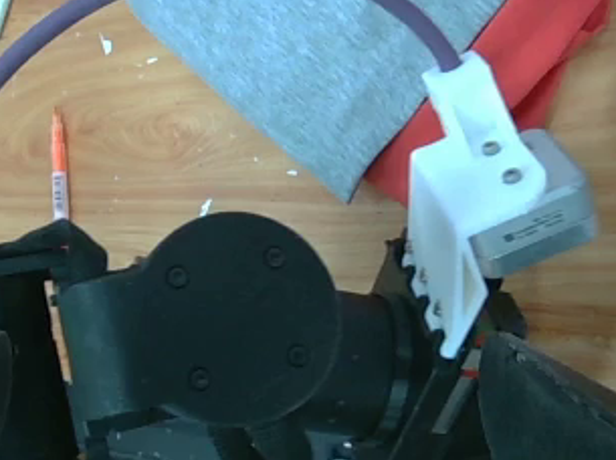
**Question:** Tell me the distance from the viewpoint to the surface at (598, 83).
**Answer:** around 35.6 centimetres

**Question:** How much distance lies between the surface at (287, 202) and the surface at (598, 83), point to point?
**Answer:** around 16.9 centimetres

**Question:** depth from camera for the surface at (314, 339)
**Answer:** around 21.1 centimetres

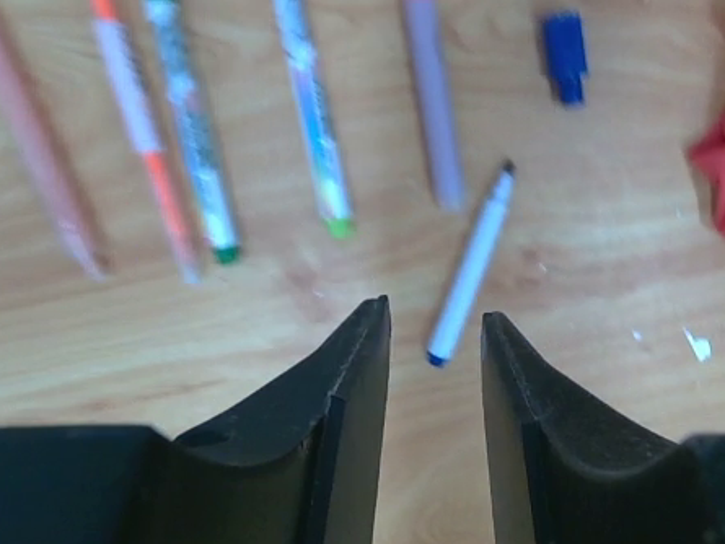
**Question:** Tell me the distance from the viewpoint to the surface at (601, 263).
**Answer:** around 25.2 centimetres

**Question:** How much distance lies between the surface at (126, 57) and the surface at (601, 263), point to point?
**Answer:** around 20.1 centimetres

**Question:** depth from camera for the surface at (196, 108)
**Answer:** around 24.2 centimetres

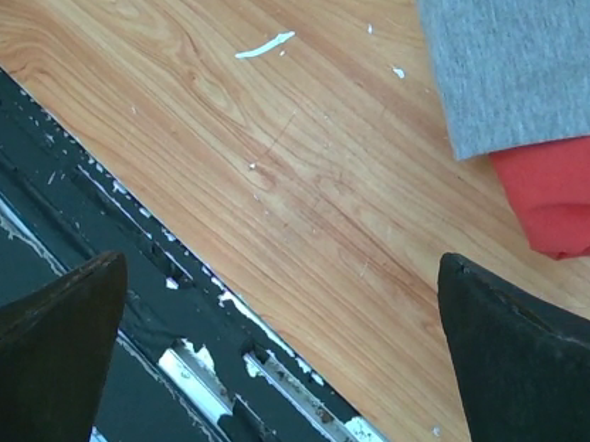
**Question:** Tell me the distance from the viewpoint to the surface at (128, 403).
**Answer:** around 30.8 centimetres

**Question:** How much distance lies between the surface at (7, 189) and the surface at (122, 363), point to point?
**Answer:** around 13.3 centimetres

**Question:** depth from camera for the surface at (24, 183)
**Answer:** around 33.6 centimetres

